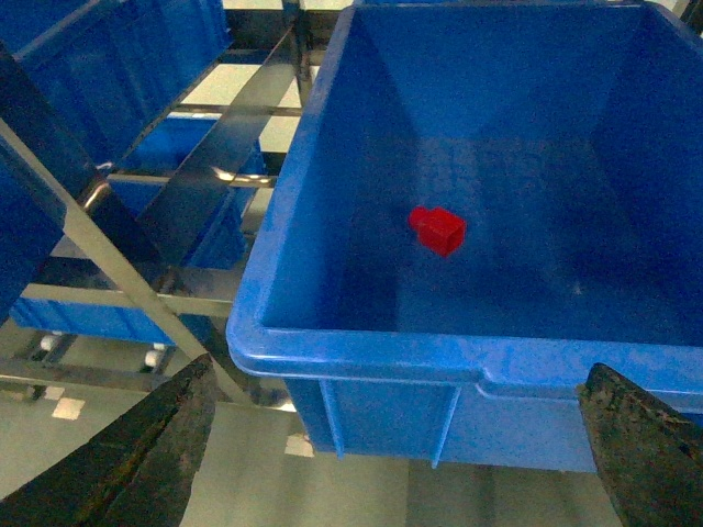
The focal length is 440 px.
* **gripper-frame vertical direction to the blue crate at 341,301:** down
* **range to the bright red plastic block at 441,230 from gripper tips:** 36 cm
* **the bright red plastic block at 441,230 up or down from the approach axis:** down
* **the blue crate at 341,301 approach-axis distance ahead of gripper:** 28 cm
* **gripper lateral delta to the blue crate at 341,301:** 3 cm to the left
